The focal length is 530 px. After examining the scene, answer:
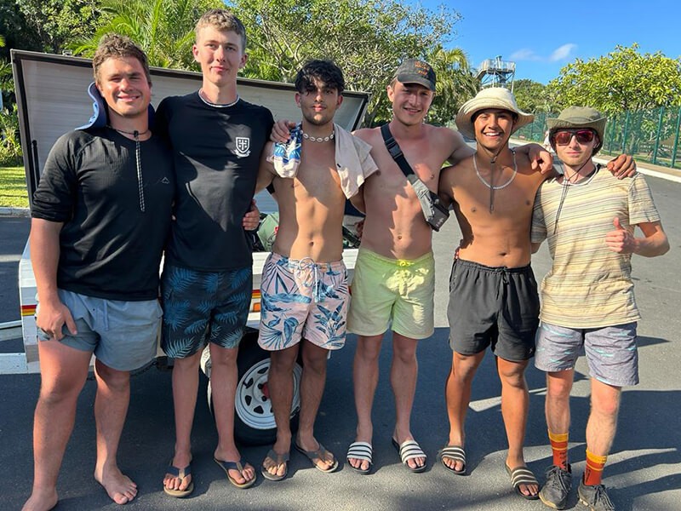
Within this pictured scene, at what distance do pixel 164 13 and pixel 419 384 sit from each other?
41.9ft

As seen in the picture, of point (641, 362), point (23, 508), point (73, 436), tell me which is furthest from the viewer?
point (641, 362)

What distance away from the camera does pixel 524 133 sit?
41188mm

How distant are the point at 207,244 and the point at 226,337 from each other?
0.53 metres

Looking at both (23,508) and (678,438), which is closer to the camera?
(23,508)

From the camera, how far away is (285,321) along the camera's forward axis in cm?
290

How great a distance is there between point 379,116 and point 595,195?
2172 centimetres

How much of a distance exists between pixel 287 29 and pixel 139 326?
14790 mm

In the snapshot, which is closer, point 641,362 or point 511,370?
point 511,370

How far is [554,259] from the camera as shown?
2.82 meters

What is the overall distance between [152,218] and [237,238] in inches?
16.5

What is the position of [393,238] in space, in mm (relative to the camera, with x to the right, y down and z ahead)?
(307, -96, 3064)

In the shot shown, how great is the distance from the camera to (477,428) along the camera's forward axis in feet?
11.7

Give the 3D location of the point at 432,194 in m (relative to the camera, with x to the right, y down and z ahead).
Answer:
(0.52, -0.34, 2.99)

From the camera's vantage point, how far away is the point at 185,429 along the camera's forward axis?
2900mm

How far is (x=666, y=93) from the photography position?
988 inches

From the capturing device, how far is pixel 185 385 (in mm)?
2855

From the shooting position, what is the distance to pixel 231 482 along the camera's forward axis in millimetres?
2879

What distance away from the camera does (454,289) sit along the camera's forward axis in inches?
120

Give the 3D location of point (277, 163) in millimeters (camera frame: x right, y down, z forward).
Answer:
(-325, -469, 2721)

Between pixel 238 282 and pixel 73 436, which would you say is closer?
pixel 238 282

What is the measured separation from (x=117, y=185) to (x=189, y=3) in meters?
13.6

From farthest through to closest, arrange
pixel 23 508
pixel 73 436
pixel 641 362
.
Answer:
pixel 641 362
pixel 73 436
pixel 23 508
